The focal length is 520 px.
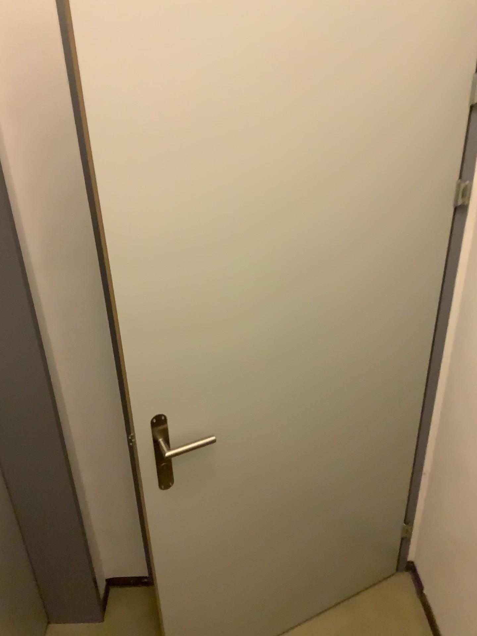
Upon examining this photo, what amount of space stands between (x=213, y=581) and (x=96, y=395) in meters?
0.66

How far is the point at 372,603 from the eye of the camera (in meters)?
1.94

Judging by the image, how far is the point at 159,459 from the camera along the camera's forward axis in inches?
50.3

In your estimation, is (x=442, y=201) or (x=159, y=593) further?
(x=159, y=593)

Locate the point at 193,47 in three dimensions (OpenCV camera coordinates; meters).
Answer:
(-0.08, -0.47, 0.94)

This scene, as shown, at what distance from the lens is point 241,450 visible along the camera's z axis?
1397 mm

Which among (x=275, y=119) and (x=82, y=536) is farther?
(x=82, y=536)

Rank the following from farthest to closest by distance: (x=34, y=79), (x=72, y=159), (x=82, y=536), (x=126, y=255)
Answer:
1. (x=82, y=536)
2. (x=72, y=159)
3. (x=34, y=79)
4. (x=126, y=255)

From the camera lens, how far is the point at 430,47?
3.83 ft

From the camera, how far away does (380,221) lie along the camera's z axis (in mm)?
1301

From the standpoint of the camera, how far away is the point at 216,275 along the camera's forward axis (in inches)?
45.2

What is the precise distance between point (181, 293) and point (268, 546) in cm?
93

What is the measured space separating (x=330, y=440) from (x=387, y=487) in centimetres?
41

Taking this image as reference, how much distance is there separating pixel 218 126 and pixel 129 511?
1.40 metres

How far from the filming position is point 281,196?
1.14 metres

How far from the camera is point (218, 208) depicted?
3.57 ft

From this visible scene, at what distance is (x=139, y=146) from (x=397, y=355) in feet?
3.19

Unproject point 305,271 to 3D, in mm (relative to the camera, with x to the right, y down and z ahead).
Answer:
(163, -96, 1254)

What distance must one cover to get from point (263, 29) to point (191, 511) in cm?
116

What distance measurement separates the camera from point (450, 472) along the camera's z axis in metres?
1.65

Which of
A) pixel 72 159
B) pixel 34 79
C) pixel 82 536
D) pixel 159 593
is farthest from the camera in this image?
pixel 82 536

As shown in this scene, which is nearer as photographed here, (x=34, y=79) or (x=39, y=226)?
(x=34, y=79)

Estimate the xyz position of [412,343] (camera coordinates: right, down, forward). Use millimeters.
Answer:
(517, 94, 1551)
